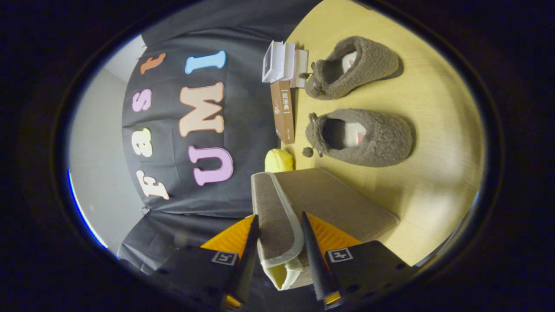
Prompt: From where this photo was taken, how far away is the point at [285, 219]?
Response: 14.5 centimeters

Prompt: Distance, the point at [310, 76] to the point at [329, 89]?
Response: 6.0 centimeters

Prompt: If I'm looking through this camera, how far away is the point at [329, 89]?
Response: 19.9 centimeters

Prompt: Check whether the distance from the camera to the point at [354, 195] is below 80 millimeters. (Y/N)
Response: N

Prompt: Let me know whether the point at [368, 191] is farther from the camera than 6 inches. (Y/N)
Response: Y

